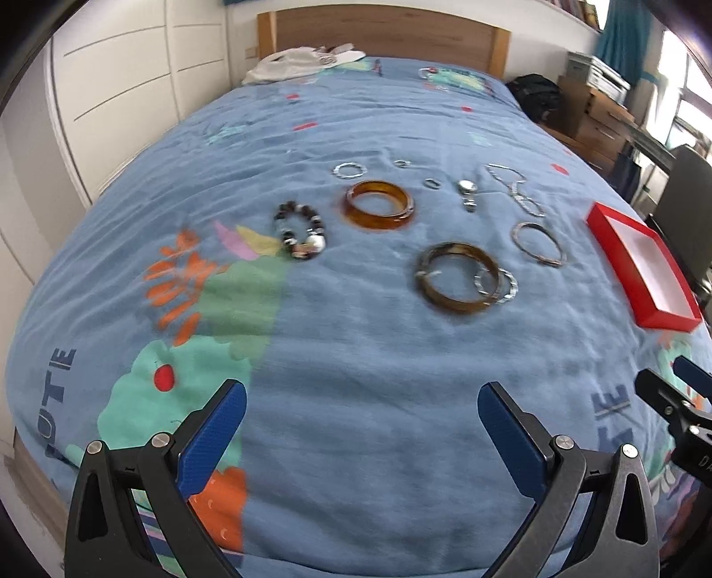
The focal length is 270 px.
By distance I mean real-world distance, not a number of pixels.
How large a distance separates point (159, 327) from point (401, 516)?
235 millimetres

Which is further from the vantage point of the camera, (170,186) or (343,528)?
(170,186)

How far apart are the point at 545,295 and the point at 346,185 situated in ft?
0.802

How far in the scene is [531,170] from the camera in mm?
393

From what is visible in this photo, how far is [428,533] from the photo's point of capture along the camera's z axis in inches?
4.58

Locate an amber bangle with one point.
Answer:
(378, 205)

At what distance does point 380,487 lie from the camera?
134mm

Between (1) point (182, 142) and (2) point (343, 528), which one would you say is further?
(1) point (182, 142)

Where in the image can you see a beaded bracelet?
(301, 231)

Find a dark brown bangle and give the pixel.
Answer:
(459, 283)

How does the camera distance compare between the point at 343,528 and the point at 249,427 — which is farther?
the point at 249,427

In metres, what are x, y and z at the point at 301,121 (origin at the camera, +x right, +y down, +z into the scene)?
(-0.121, -0.366, 0.456)

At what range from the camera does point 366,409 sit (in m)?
0.162

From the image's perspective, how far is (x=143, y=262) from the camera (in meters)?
0.234

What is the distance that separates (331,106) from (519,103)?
1.365 m

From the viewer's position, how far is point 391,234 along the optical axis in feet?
0.837

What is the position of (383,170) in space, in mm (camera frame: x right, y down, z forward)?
(28, -172, 325)

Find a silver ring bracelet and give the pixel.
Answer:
[497,285]

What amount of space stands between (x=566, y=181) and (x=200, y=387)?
0.653 meters

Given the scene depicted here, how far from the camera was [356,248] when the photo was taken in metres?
0.243

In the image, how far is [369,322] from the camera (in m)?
0.200
